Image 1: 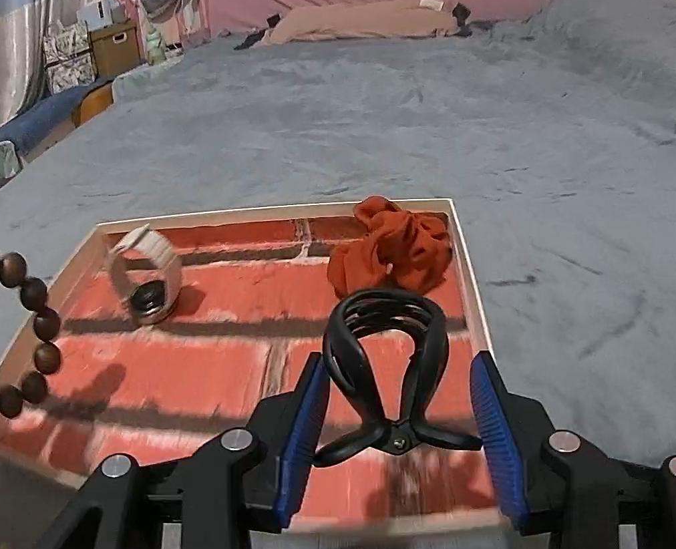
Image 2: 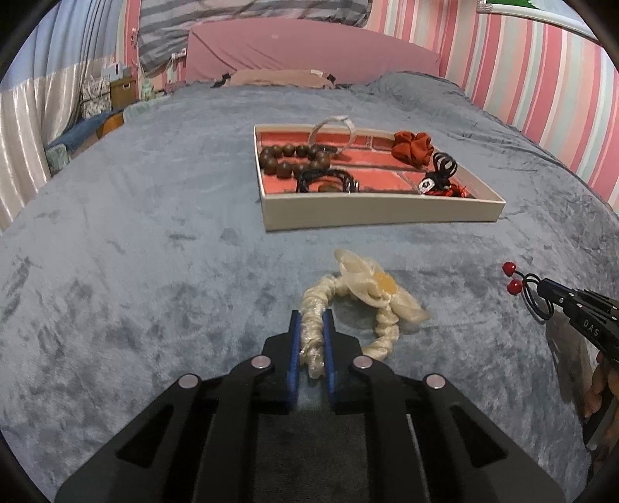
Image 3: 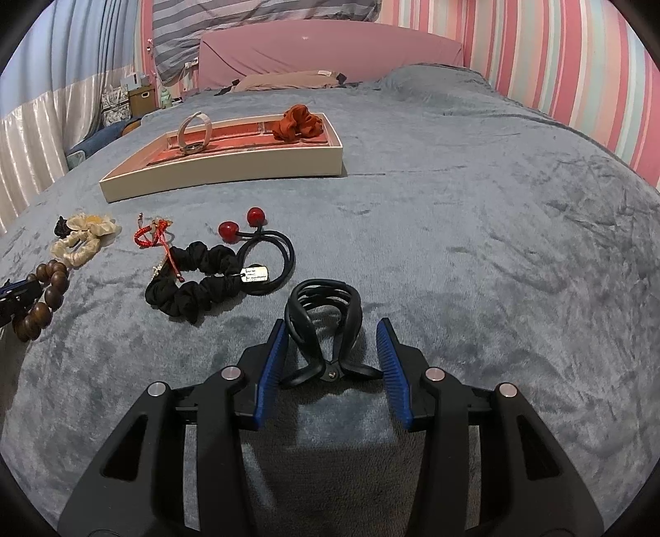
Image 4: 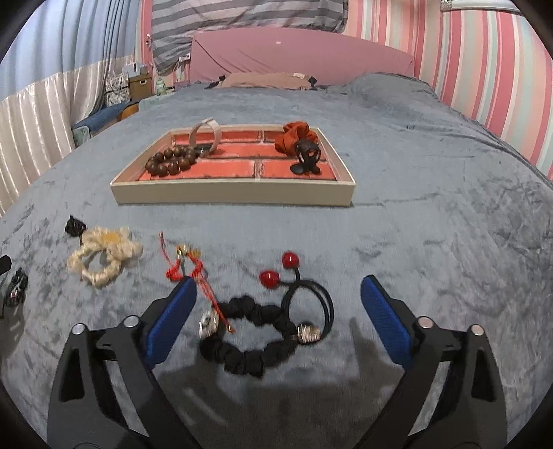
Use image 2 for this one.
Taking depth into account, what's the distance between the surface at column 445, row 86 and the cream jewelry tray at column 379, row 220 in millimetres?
1721 mm.
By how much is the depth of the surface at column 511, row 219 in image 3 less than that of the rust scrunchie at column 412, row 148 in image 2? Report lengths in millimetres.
129 mm.
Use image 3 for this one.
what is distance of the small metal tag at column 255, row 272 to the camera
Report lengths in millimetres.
149 mm.
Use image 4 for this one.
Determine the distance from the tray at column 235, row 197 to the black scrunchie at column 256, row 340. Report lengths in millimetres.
164 mm.
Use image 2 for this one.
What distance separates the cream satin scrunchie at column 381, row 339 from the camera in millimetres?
124 mm.
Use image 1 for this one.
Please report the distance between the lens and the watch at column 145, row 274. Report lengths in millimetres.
337 mm.
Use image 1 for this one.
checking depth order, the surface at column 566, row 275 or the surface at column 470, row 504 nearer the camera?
The surface at column 470, row 504.
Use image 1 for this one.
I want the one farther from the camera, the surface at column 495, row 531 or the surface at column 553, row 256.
The surface at column 553, row 256.
